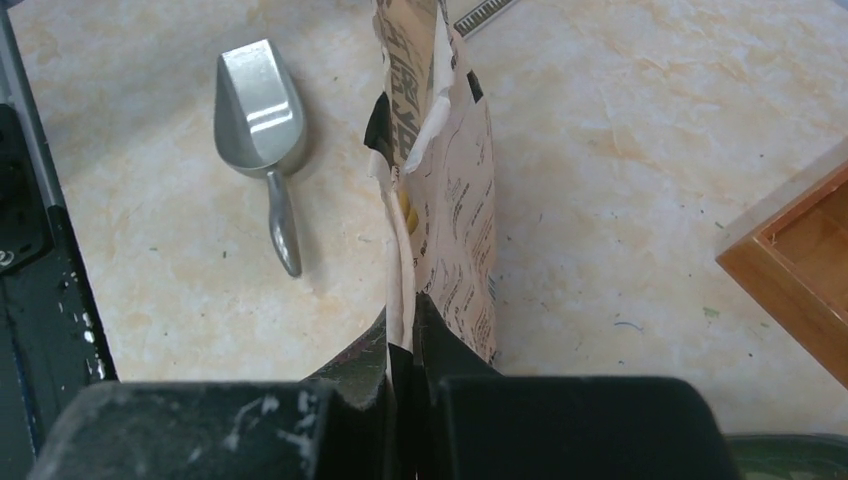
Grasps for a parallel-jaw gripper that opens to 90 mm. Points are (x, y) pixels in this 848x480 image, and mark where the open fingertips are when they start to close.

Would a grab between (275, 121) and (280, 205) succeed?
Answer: No

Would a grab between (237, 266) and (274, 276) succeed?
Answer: No

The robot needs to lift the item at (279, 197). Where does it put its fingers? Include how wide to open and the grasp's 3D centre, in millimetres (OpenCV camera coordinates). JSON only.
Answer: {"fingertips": [[228, 175], [322, 145]], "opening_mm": 90, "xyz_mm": [-135, -75, 391]}

